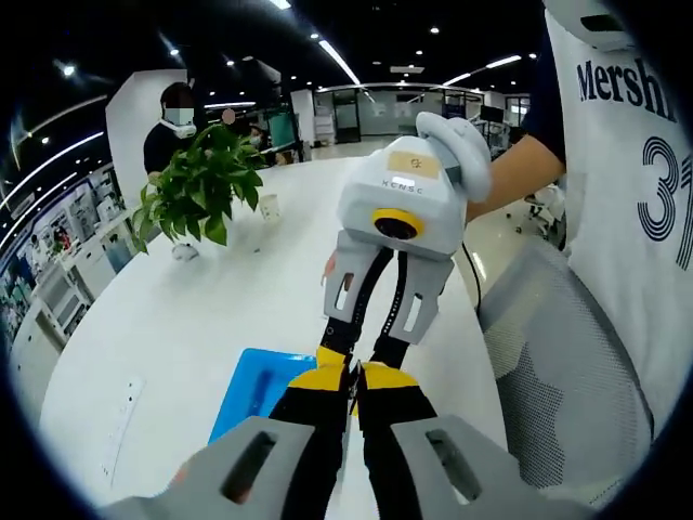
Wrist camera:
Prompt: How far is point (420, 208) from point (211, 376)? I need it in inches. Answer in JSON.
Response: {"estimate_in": 14.7}

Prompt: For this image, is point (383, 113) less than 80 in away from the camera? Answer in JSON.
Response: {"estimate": false}

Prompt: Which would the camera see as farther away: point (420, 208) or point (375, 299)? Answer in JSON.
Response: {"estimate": "point (375, 299)"}

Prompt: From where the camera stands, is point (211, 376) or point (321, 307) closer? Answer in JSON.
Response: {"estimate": "point (211, 376)"}

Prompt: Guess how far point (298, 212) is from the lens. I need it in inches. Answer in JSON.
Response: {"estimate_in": 29.8}

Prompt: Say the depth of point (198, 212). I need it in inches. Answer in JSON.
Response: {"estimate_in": 17.0}

